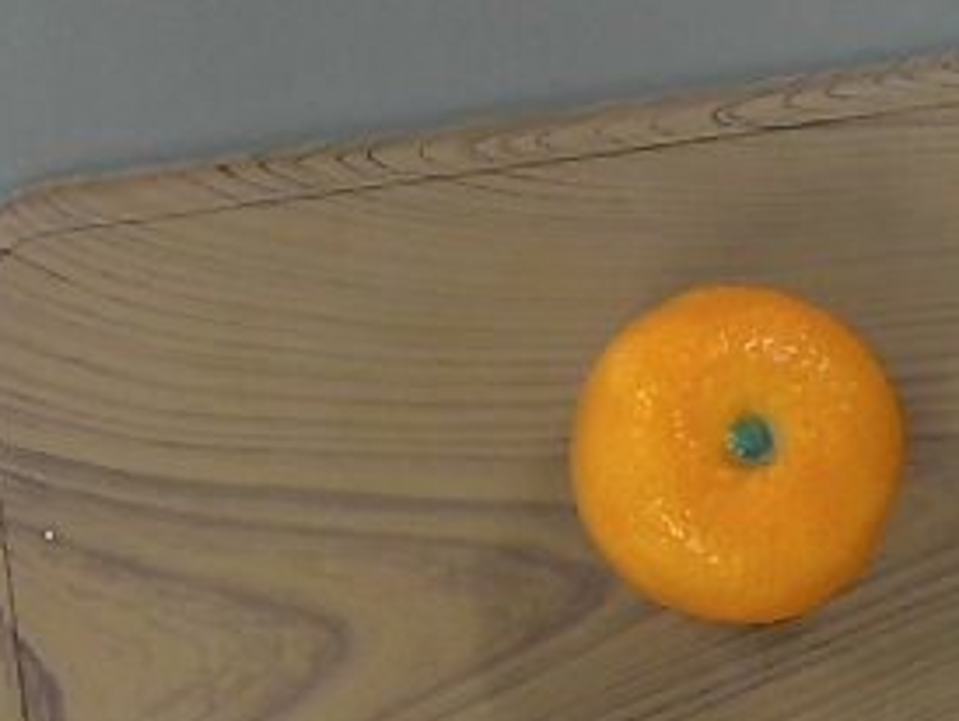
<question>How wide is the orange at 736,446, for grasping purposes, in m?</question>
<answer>About 0.066 metres.</answer>
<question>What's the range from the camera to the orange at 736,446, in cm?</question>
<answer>About 32.1 centimetres.</answer>
